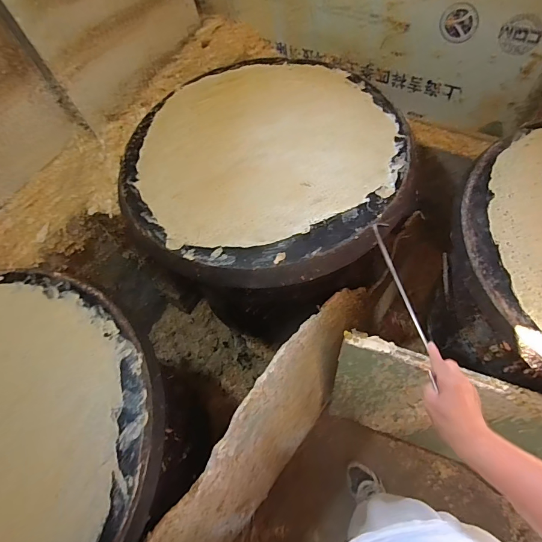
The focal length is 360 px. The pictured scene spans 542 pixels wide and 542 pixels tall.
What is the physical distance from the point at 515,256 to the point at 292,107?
1.744ft

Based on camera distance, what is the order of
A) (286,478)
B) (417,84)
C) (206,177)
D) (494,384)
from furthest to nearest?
(286,478) > (417,84) > (206,177) > (494,384)

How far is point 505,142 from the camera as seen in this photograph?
2.202 ft

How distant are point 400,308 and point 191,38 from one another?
109.5 centimetres

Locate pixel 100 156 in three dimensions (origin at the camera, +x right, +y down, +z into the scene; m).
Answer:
(-0.430, -0.292, 0.954)

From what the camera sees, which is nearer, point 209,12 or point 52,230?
point 52,230

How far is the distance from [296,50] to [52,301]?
0.92 meters

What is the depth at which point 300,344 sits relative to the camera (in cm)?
69.8

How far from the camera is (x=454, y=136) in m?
1.01

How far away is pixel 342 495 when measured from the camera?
1.05 metres

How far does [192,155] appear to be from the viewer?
0.75 metres

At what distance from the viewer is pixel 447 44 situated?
0.85m

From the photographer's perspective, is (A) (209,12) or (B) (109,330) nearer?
(B) (109,330)

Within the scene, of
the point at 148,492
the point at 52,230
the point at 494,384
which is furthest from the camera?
the point at 52,230

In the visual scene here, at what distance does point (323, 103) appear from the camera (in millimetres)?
784

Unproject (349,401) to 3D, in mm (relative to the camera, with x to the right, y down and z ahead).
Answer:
(208, 342, 945)

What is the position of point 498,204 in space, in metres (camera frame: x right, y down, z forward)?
(0.409, -0.118, 0.624)

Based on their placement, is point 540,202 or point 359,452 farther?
point 359,452

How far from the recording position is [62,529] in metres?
0.48

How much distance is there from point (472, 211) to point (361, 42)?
1.964ft

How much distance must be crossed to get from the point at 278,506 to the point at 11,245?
959mm

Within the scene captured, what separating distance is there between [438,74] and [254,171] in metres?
0.60

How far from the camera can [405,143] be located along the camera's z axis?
716 millimetres
